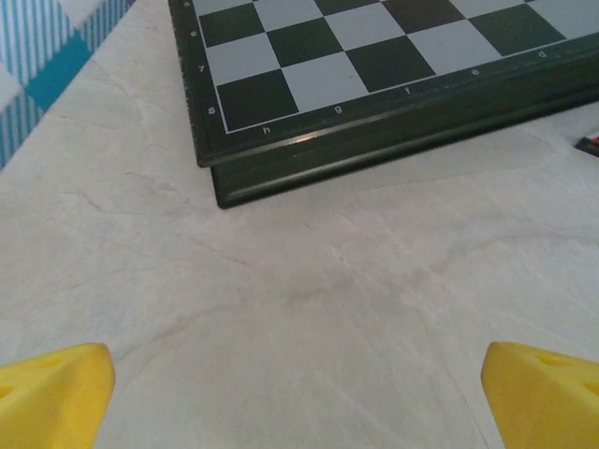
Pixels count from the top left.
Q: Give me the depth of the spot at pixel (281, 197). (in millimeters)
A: About 221 millimeters
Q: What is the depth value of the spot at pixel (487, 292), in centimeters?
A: About 17.9 centimeters
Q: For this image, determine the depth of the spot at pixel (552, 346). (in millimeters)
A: About 163 millimeters
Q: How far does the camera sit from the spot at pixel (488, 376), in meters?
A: About 0.091 meters
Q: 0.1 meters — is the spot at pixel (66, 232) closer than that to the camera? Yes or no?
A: No
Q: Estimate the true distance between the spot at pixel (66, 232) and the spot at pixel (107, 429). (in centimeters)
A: About 11.9 centimeters
